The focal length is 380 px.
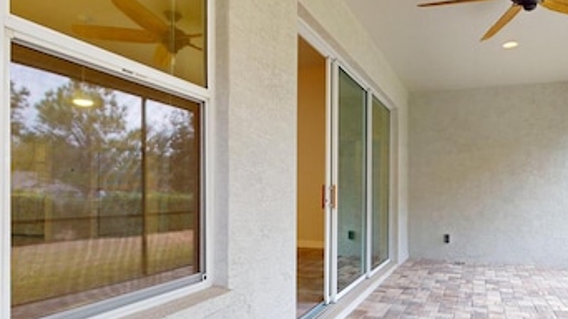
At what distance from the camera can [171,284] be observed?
1.72 m

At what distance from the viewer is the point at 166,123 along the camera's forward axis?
1.82 metres

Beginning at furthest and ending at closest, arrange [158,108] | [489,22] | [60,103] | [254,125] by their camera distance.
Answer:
[489,22] → [254,125] → [158,108] → [60,103]

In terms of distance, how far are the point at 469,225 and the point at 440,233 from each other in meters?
0.47

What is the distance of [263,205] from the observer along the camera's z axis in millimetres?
2155

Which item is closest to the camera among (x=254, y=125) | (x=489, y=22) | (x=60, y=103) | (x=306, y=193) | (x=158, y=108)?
(x=60, y=103)

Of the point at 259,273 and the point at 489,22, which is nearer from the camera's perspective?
the point at 259,273

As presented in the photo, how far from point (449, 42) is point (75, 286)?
4007 mm

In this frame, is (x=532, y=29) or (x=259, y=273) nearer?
(x=259, y=273)

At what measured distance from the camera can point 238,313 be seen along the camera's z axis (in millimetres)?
1882

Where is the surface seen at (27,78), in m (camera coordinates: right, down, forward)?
(-0.72, -0.23, 1.33)

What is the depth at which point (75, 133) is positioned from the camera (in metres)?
1.50

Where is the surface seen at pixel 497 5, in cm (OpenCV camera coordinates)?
(189, -135, 315)

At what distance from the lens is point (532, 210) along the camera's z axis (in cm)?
511

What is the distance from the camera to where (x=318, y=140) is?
6615 millimetres

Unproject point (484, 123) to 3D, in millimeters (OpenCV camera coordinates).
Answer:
(3175, -570, 5566)

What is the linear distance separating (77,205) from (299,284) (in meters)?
3.07

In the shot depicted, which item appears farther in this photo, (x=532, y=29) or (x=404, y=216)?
(x=404, y=216)

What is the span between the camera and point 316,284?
13.5ft

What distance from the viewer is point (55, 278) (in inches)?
54.6

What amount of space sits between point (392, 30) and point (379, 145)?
156cm

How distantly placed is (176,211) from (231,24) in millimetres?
915

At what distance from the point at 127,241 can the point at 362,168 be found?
2997 millimetres
